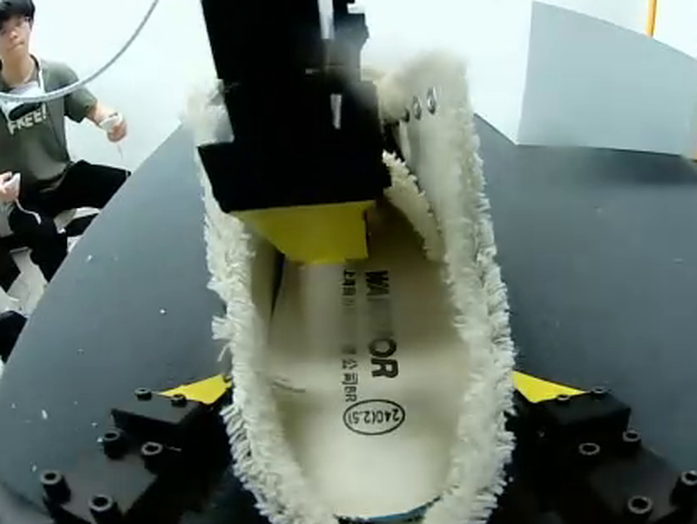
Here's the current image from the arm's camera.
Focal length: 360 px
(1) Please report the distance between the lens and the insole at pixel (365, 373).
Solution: 10cm
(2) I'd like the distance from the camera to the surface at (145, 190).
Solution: 27cm
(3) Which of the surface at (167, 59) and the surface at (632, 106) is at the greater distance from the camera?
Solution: the surface at (167, 59)
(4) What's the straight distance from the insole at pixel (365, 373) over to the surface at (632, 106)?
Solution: 39cm
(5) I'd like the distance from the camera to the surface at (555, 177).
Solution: 25cm
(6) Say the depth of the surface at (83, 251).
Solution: 21cm
